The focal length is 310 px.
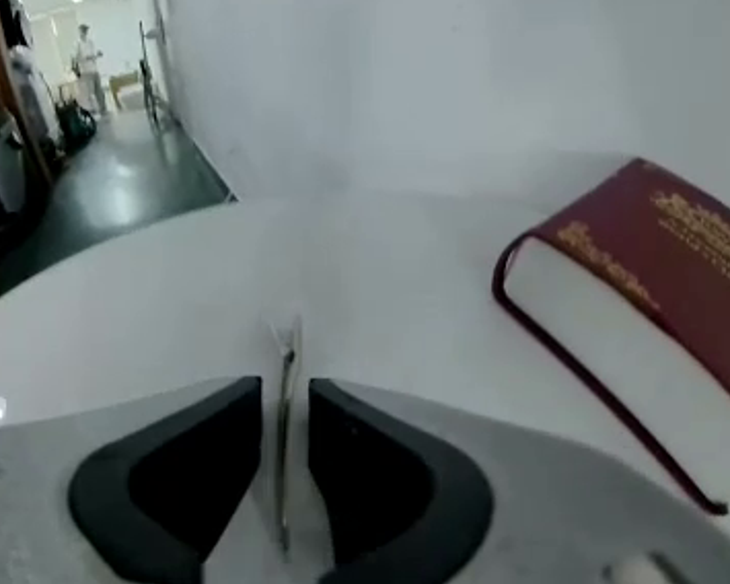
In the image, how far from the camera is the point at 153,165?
1.897 meters

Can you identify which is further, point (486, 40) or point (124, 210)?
point (124, 210)

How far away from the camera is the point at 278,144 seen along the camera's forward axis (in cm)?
79.3

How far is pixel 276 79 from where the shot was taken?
64.4 cm

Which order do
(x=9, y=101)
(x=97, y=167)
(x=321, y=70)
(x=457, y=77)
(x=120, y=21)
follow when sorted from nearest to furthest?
1. (x=457, y=77)
2. (x=321, y=70)
3. (x=9, y=101)
4. (x=97, y=167)
5. (x=120, y=21)

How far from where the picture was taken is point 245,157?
107.5 cm

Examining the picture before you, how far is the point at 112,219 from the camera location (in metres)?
1.442

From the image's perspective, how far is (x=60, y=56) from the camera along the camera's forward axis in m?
1.973

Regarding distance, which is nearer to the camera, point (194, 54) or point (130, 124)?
point (194, 54)

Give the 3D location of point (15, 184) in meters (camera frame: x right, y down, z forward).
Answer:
(-2.034, -0.541, 1.032)

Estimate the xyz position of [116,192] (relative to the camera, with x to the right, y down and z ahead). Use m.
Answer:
(-1.696, -0.636, 1.621)

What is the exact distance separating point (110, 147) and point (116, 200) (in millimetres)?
1158

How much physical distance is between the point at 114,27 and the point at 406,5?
469.8cm

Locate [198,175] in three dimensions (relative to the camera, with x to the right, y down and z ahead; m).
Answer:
(-1.161, -0.802, 1.869)

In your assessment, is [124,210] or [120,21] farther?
[120,21]

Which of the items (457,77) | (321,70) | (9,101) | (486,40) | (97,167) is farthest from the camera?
(97,167)

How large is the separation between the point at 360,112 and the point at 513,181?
0.937 ft

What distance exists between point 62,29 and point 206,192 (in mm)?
3817

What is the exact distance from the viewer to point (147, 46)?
7.240 ft

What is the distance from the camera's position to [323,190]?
0.688 metres

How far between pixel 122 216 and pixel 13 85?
130.8 centimetres

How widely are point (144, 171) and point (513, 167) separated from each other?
8.107 feet

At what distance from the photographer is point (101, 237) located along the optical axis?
1.328m
